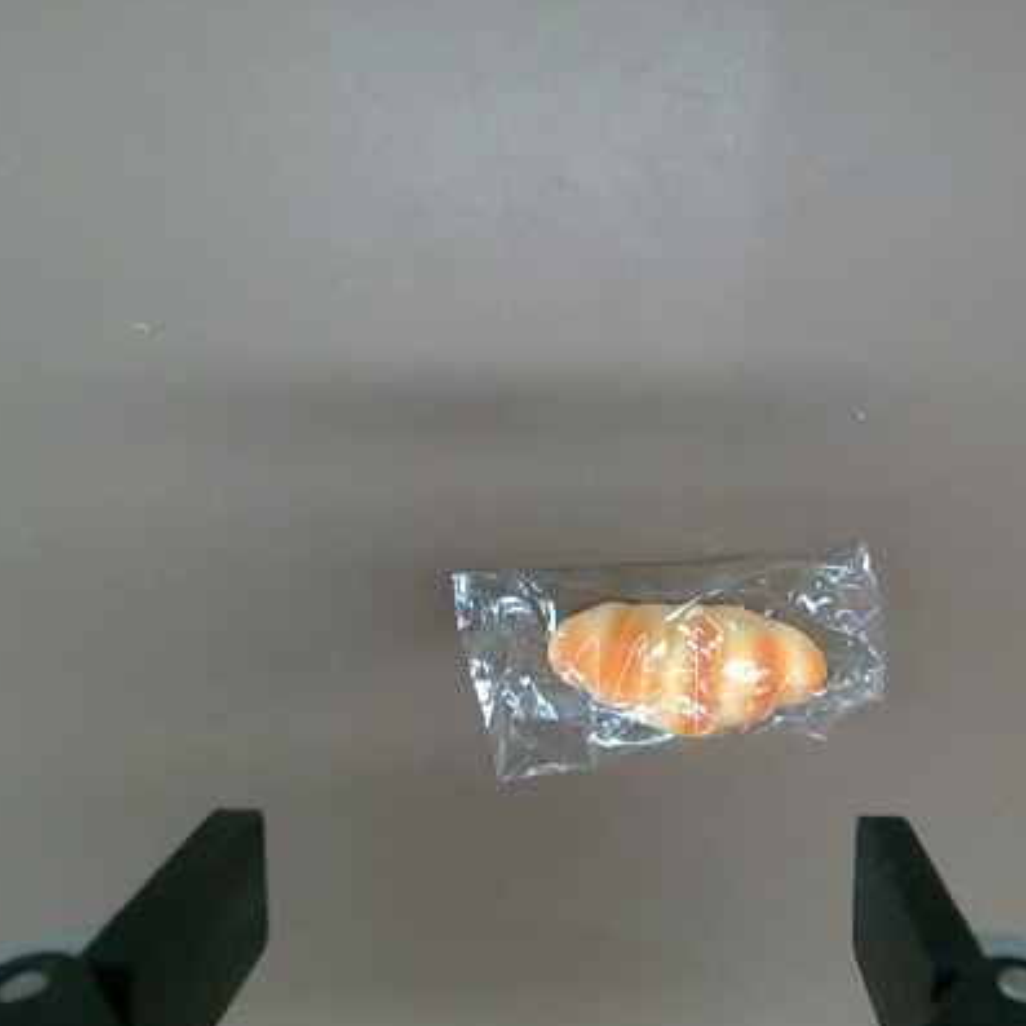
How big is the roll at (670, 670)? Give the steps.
Real size: about 12.9 cm
Edge pixels: (554, 670), (828, 670)
Size in pixels = 828 - 554 = 274 px
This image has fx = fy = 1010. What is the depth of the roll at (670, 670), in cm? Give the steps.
Depth = focal length * real size / size in pixels = 1010 * 12.9 / 274 = 47.6 cm
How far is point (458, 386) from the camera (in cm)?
46.1
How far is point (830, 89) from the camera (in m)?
0.444
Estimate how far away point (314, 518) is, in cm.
46.8
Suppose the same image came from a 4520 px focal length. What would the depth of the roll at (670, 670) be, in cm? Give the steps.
Depth = focal length * real size / size in pixels = 4520 * 12.9 / 274 = 212.8 cm
